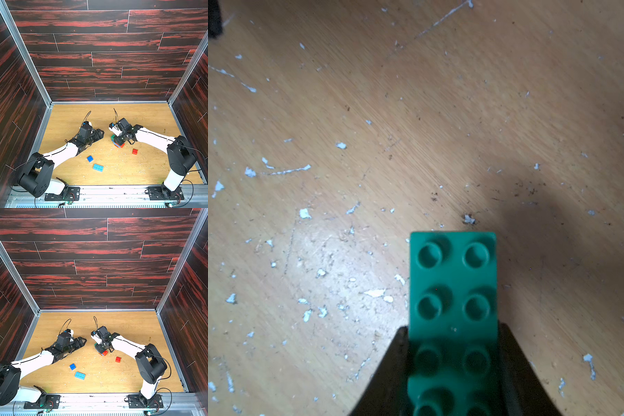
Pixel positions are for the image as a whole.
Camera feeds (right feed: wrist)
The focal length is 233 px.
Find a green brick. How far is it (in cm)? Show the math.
Location: (453, 285)
Edges: (409, 324), (498, 324)
Span in pixels = 498 − 409 = 89 px
True span ≈ 3.1 cm
Distance from the camera = focal length × true span / span in pixels = 233 × 3.1 / 89 = 8.1 cm
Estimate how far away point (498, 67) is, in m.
0.159
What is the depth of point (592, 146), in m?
0.156
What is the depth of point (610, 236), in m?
0.155
